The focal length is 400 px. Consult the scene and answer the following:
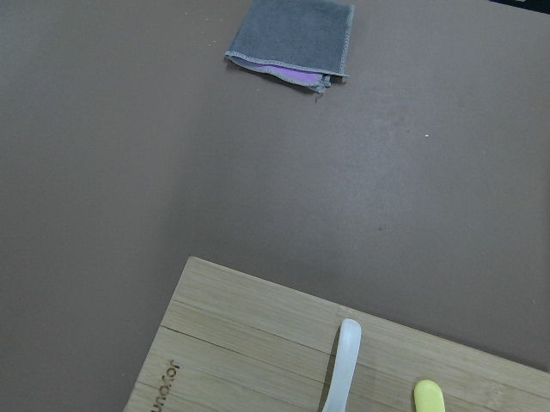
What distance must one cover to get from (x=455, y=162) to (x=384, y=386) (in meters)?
0.24

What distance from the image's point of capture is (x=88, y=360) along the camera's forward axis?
331mm

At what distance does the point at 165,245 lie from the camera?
0.37 metres

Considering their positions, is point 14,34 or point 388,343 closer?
point 388,343

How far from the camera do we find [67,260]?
1.188 ft

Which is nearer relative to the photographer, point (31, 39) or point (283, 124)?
point (283, 124)

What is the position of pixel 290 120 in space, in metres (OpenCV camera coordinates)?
(0.016, -0.091, 0.428)

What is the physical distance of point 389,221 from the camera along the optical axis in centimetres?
38.9

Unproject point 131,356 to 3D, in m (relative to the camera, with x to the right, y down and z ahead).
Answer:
(-0.121, 0.128, 0.333)

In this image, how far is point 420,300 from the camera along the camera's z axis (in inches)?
14.18

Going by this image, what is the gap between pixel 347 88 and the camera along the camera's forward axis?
1.465 ft

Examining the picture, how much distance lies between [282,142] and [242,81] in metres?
0.09

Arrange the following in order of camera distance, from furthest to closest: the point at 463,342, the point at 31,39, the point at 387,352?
the point at 31,39 → the point at 463,342 → the point at 387,352

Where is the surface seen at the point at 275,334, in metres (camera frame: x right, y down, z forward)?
(-0.001, 0.107, 0.328)

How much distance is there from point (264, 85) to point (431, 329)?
30.1 centimetres

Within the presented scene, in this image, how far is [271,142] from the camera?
0.42 metres

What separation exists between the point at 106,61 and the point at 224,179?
0.663ft

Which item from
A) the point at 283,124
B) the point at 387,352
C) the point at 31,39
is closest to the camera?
the point at 387,352

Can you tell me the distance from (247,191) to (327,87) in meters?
0.15

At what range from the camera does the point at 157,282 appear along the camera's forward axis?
0.36 m

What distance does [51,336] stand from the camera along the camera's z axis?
0.34 meters

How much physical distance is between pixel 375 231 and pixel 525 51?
0.31m

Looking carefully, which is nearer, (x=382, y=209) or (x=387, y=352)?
(x=387, y=352)
